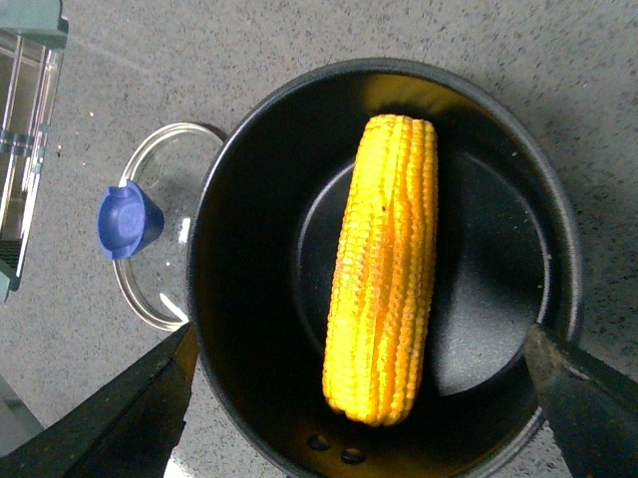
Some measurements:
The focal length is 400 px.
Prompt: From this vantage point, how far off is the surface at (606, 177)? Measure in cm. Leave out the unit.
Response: 17.9

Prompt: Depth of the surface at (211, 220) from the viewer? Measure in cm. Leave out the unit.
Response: 20.7

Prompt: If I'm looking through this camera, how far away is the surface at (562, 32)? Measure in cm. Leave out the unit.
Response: 19.1

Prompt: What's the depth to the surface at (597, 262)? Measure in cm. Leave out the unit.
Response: 18.0

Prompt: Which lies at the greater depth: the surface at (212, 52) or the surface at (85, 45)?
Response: surface at (85, 45)

